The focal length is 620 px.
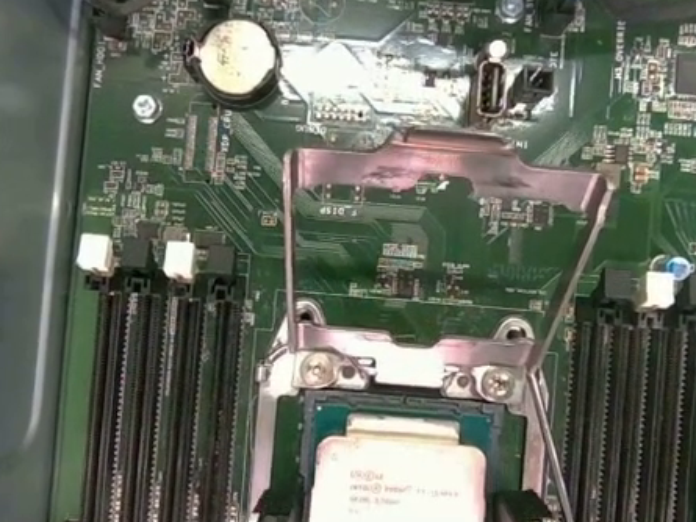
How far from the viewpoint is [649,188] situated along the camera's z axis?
0.166 metres

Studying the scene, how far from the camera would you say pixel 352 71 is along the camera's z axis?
169 mm

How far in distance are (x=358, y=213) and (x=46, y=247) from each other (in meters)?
0.081

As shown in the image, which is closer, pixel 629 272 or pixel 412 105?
pixel 629 272

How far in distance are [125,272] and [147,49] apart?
6.2cm

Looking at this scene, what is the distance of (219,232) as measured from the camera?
0.168 metres

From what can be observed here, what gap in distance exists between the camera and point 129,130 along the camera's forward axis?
16.9cm

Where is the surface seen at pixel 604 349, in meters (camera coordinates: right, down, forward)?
(0.068, 0.023, 0.162)

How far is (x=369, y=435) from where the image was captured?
0.157 m

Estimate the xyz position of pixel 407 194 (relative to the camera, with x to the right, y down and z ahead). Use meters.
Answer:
(0.016, -0.018, 0.167)

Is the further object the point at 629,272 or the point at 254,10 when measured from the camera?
the point at 254,10

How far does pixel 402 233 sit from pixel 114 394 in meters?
0.087

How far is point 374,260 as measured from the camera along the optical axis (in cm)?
16.7

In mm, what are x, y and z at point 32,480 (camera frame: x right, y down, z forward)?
(-81, 56, 158)

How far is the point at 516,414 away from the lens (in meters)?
0.162

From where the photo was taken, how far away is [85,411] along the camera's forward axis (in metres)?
0.164

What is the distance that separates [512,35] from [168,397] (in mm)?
135

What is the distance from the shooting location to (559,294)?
0.165 metres

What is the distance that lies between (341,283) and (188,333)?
1.67 inches

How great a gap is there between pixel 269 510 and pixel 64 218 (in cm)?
9.4

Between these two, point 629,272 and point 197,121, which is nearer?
point 629,272
